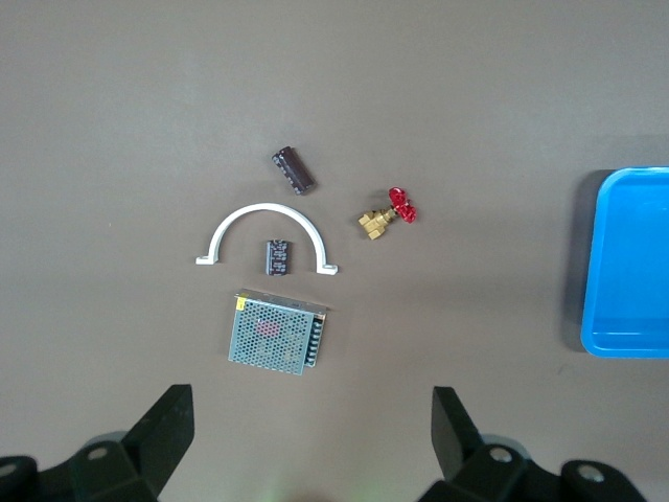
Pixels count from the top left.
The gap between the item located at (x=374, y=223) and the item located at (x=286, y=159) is 3.1 inches.
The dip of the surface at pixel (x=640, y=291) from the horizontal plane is 1°.
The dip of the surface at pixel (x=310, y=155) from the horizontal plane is 0°.
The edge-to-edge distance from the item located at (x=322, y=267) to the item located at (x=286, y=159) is 0.9 inches.
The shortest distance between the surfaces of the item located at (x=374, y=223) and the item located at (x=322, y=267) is 2.2 inches.
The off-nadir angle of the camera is 11°.
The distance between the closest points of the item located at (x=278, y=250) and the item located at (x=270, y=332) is 1.2 inches.
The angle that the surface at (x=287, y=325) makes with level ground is 3°.
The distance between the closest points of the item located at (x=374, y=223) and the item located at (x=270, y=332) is 4.7 inches.
